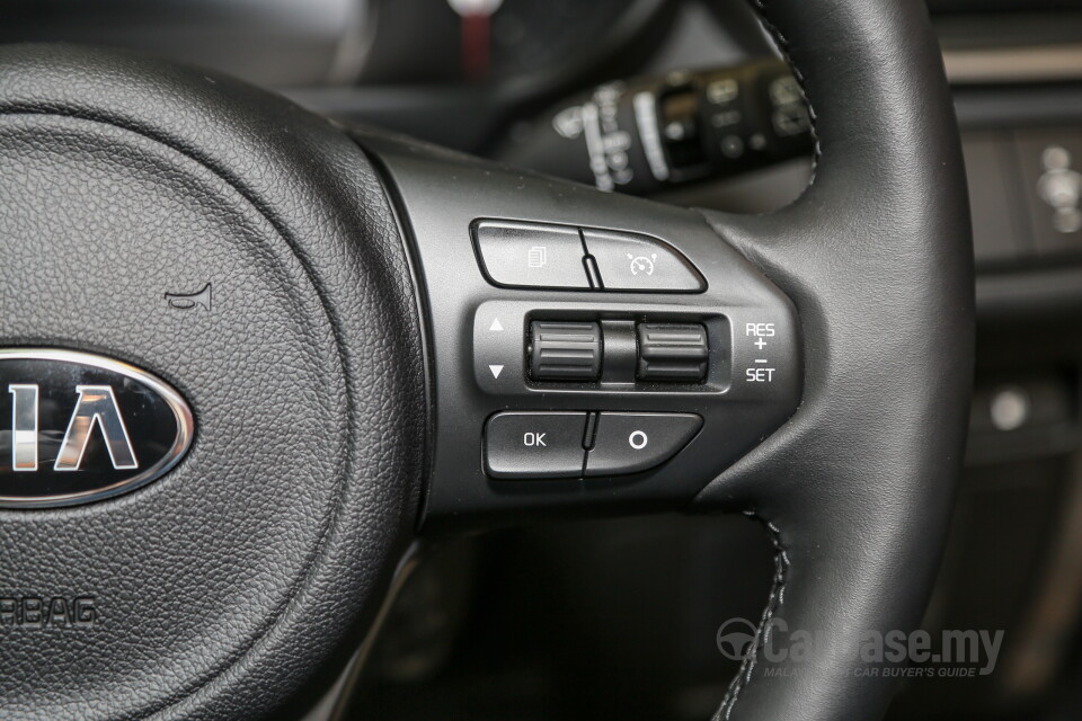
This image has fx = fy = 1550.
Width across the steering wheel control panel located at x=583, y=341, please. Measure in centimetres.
Approx. 9.7 centimetres.
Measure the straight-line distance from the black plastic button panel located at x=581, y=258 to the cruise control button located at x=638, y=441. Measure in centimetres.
Approx. 3.9 centimetres.
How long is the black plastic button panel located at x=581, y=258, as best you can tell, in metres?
Approx. 0.045 metres.
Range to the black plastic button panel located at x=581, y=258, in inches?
Approx. 12.3 inches.
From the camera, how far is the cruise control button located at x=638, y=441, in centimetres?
Approx. 31.3 centimetres.
